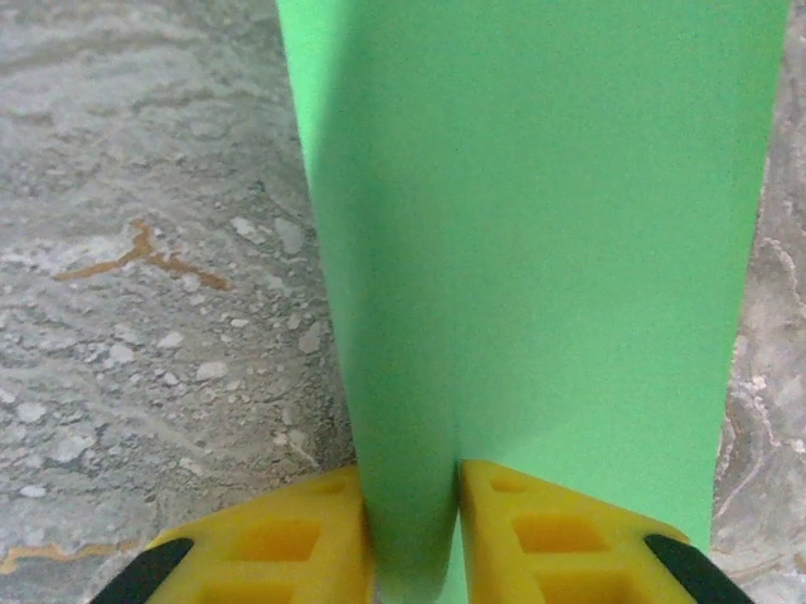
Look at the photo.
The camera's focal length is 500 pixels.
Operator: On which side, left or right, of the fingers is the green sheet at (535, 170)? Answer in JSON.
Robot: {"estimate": "right"}
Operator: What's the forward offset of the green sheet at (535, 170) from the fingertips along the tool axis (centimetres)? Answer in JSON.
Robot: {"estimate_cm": 1.5}
